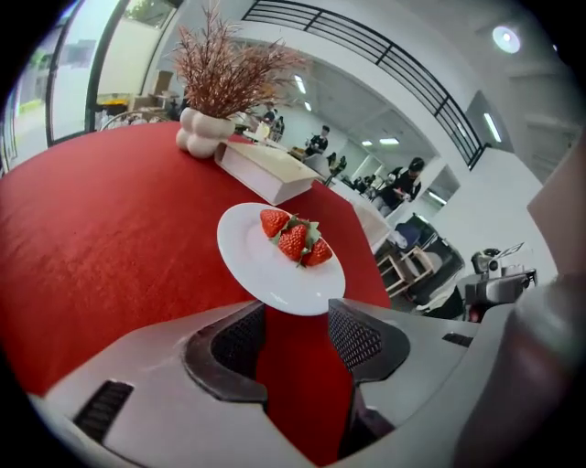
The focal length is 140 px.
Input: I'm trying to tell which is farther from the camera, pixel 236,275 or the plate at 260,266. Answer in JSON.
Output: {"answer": "plate at 260,266"}
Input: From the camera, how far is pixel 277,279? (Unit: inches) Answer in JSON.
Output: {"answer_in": 4.9}
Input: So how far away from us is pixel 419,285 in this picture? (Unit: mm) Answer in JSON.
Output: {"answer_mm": 1595}
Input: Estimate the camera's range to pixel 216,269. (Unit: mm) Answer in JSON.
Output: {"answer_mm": 108}
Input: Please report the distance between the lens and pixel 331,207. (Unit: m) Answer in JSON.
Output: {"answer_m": 0.374}
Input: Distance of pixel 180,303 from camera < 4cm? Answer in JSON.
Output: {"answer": false}
